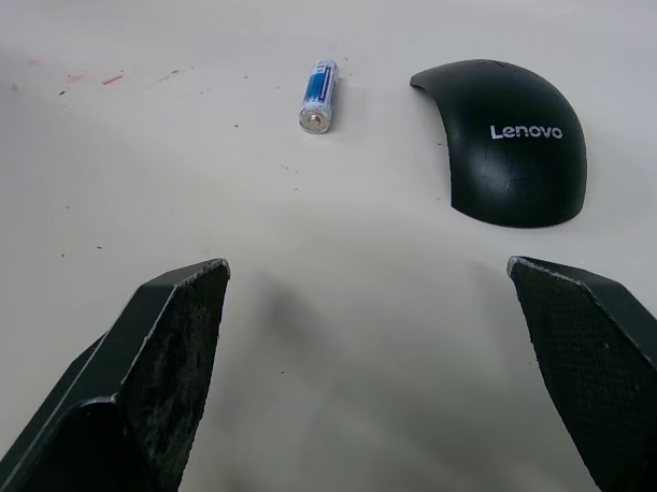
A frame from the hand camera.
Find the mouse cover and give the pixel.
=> (x=512, y=142)
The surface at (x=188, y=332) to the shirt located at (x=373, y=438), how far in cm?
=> no shirt in this image
